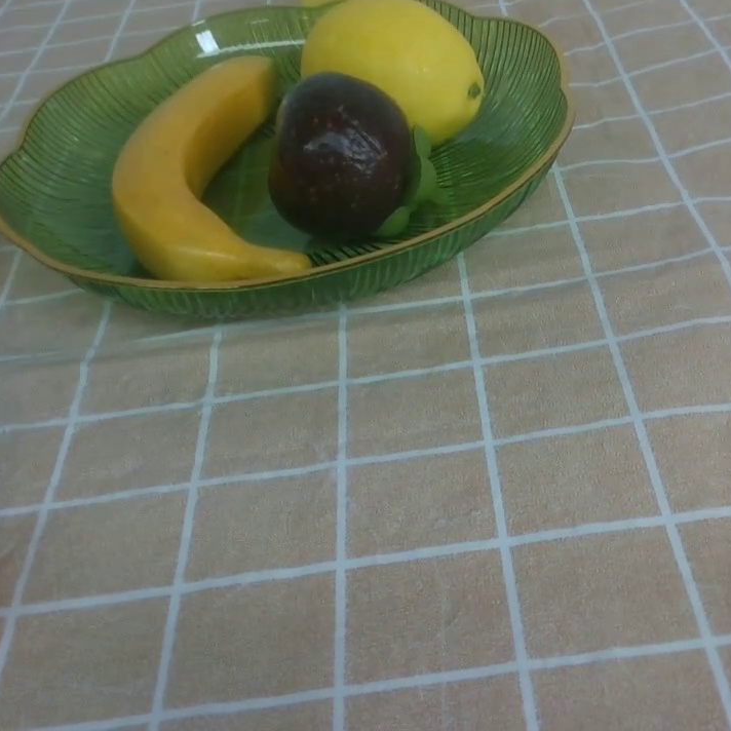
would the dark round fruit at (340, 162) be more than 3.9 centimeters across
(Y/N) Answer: Y
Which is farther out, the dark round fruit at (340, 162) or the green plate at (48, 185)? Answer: That would be the green plate.
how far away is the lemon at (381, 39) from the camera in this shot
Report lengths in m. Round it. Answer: About 0.40 meters.
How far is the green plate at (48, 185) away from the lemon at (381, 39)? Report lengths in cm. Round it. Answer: Around 17 centimeters.
